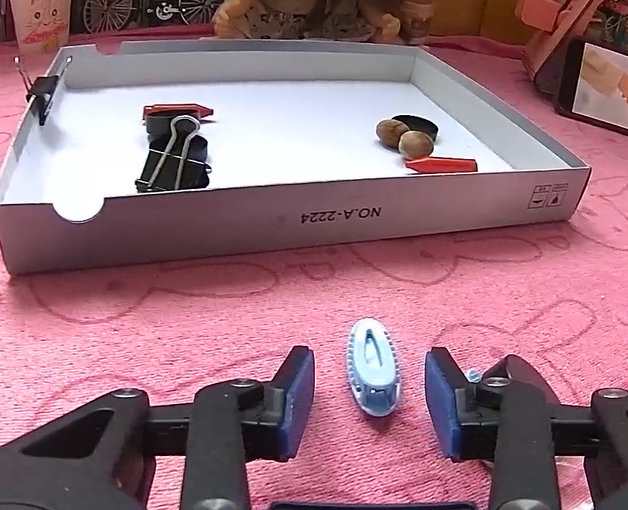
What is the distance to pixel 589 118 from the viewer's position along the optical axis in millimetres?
438

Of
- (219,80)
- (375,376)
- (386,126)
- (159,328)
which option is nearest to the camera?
(375,376)

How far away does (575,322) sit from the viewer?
217 millimetres

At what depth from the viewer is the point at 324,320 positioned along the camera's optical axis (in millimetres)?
202

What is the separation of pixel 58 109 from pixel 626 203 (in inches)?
15.60

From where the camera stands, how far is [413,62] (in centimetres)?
43.2

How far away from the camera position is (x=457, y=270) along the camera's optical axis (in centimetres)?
23.9

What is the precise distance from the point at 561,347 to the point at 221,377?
13.8 cm

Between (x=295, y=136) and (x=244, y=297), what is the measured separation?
5.93 inches

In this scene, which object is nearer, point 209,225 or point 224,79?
point 209,225

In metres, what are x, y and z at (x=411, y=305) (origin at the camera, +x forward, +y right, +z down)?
(0.215, 0.040, 0.021)

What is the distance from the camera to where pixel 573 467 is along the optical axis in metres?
0.15

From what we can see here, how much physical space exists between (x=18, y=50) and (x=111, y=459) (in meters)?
0.52

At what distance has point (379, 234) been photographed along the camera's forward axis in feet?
0.80

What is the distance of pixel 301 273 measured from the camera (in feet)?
0.73

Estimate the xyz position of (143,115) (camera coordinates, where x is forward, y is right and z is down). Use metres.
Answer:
(0.315, -0.109, -0.086)

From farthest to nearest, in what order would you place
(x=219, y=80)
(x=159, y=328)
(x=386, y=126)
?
(x=219, y=80), (x=386, y=126), (x=159, y=328)

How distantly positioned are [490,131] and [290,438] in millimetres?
299

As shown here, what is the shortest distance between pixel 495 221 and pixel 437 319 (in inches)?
3.21

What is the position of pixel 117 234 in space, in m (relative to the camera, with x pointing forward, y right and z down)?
(0.198, -0.077, -0.007)

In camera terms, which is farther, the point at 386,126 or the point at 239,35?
the point at 239,35

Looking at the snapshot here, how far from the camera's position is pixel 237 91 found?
37.9cm

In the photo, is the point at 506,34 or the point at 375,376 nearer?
the point at 375,376
